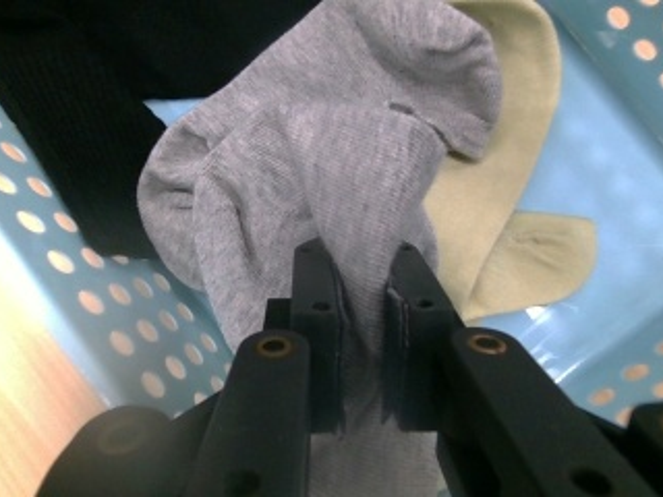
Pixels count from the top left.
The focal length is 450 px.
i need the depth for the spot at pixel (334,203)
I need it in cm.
About 11.3 cm.

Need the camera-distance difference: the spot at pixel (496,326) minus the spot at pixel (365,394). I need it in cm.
Depth difference is 8.8 cm.

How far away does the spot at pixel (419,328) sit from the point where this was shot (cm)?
Estimated at 7.9 cm.

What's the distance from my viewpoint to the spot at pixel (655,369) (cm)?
Depth: 16.4 cm.

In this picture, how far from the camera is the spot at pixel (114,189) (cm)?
It's 16.6 cm away.

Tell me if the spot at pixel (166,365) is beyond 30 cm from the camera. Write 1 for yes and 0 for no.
0

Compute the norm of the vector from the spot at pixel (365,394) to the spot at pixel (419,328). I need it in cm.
Close to 2.7 cm.

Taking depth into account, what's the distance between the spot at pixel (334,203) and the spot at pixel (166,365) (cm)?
About 6.8 cm apart.

